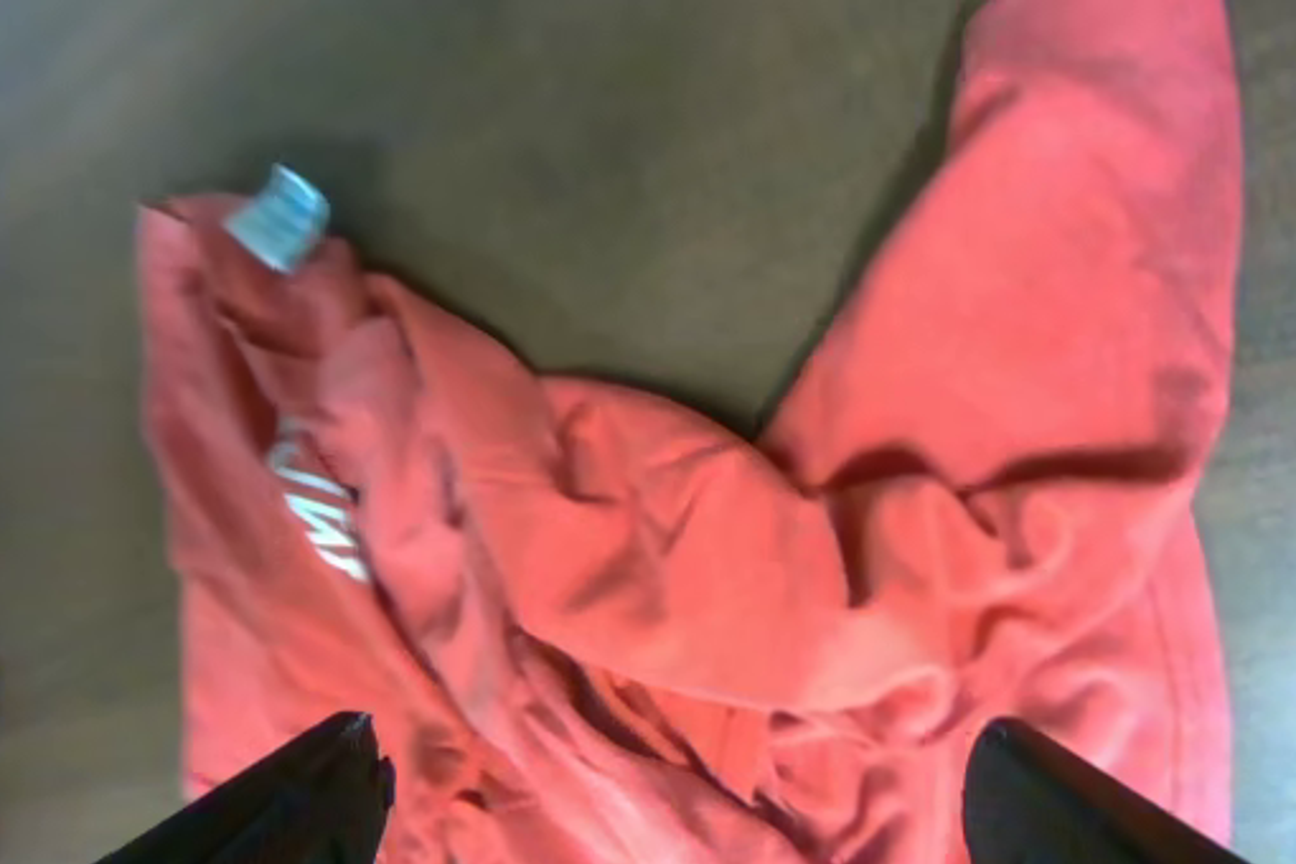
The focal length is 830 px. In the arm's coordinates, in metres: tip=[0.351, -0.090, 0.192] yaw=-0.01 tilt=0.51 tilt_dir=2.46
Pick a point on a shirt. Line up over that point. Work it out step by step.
Shirt: at (888, 532)
Spot straight below the gripper: (906, 504)
Gap right in the picture ≈ -0.005 m
Gap up in the picture ≈ -0.009 m
Picture right, in the arm's axes = (cos(yaw), sin(yaw)) = (cos(-0.01), sin(-0.01)) = (1.000, -0.010)
Picture up, in the arm's axes = (-sin(yaw), cos(yaw)) = (0.010, 1.000)
Move = gap right × picture right + gap up × picture up = -0.005 × (1.000, -0.010) + (-0.009) × (0.010, 1.000) = (-0.005, -0.009) m
Target = tip + move = (0.351, -0.090) + (-0.005, -0.009) = (0.346, -0.099) m
Distance to move = √((-0.005)² + (-0.009)²) = 0.010 m
Lined up before the move (within 0.02 m)? 0.010 < 0.02, so yes
